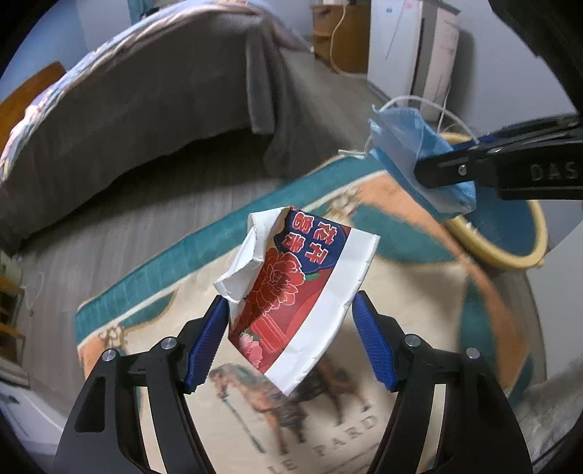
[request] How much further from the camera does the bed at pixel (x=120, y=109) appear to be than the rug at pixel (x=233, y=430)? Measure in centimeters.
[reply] 23.4 cm.
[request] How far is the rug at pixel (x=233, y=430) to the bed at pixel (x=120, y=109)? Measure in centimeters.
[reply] 69.4 cm.
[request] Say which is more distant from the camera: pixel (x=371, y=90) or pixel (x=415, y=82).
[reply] Pixel (x=371, y=90).
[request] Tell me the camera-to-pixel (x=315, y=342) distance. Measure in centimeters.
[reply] 10.1 cm.
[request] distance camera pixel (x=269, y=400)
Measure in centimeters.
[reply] 16.5 cm.
